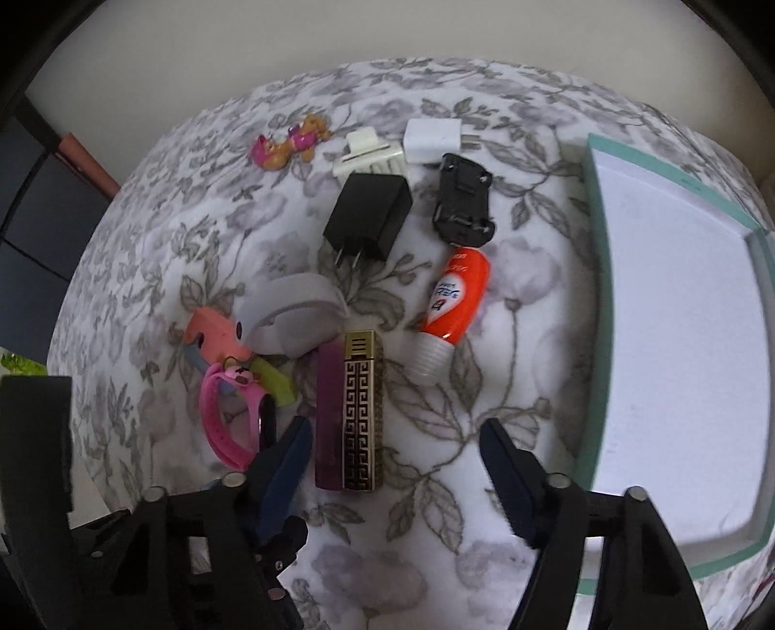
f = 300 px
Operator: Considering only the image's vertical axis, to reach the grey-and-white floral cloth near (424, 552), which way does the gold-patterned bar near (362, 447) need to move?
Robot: Down.
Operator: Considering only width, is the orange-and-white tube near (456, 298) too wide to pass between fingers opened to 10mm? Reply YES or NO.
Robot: YES.
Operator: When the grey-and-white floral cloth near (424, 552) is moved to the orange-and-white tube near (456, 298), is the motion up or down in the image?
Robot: Up.
